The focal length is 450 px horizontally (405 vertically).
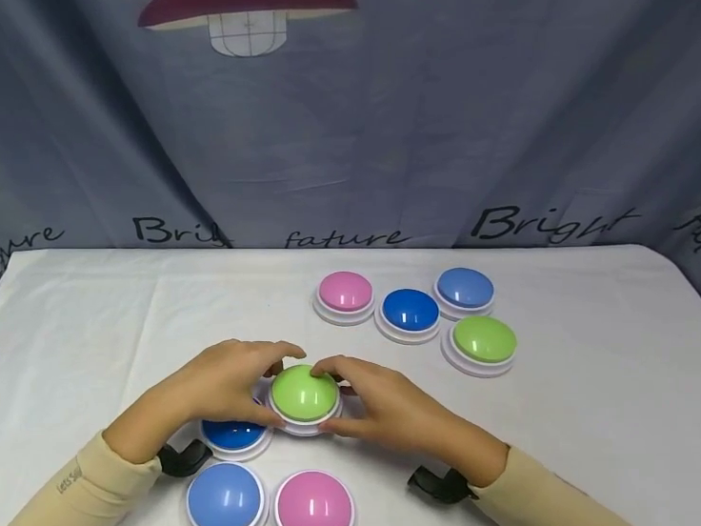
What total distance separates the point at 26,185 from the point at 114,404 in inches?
14.18

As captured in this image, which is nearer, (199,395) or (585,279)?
(199,395)

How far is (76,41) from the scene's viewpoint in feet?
1.39

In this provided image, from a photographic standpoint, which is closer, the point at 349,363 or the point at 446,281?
the point at 349,363

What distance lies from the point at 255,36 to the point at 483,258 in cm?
46.8

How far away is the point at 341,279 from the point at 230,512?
0.36 metres

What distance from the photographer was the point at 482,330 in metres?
0.60

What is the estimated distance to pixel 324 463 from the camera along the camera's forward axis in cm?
47.4

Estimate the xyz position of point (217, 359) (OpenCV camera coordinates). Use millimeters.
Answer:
(-129, 105, 424)

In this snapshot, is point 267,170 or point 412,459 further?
point 267,170

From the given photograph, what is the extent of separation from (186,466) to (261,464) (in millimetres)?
84

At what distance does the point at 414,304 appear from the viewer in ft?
2.11

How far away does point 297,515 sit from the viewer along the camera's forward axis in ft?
1.41

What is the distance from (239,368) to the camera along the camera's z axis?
1.372 ft

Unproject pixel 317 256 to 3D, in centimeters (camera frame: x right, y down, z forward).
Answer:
(-5.1, -1.1, 71.1)

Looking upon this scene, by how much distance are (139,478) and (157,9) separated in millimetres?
479

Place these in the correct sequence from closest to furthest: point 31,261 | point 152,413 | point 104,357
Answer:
1. point 152,413
2. point 104,357
3. point 31,261

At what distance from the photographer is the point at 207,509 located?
0.41 meters

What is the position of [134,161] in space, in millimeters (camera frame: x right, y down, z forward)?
(-274, -146, 551)

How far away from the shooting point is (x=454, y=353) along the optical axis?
0.59 metres

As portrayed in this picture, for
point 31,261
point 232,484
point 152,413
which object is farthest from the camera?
point 31,261

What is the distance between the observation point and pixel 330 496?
1.477 feet

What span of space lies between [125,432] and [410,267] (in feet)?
1.51
